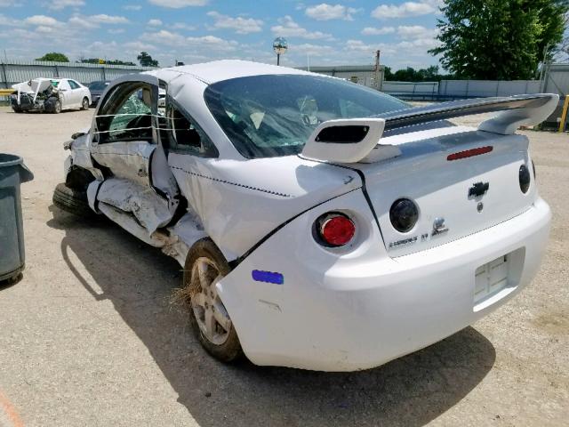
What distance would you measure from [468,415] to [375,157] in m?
1.34

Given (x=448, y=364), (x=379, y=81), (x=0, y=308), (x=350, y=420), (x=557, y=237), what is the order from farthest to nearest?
(x=379, y=81) > (x=557, y=237) > (x=0, y=308) > (x=448, y=364) > (x=350, y=420)

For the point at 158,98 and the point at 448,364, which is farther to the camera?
the point at 158,98

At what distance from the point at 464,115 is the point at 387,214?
798 mm

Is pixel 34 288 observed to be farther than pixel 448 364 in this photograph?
Yes

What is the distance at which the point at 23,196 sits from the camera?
649 cm

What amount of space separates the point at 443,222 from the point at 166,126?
195cm

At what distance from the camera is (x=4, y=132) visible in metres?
13.5

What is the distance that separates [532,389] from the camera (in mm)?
2482

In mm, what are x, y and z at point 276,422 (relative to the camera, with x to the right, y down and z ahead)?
(-40, 985, 2242)

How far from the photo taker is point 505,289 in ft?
7.88

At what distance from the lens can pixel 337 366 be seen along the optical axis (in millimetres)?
2045

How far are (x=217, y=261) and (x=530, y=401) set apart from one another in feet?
5.68

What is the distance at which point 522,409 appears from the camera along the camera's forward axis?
233 cm

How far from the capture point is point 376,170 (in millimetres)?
2006

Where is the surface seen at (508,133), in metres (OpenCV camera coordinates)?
(1.23, -0.44, 2.61)

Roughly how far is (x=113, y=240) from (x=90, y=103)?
64.9 ft

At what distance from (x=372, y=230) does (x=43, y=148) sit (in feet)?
34.9

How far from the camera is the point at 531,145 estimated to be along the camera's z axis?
1214cm

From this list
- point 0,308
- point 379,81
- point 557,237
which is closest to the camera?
point 0,308

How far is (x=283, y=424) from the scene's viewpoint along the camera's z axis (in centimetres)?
222

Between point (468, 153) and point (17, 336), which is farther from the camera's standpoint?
point (17, 336)

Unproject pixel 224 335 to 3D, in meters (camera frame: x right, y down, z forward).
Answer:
(-0.33, 0.68, 2.62)
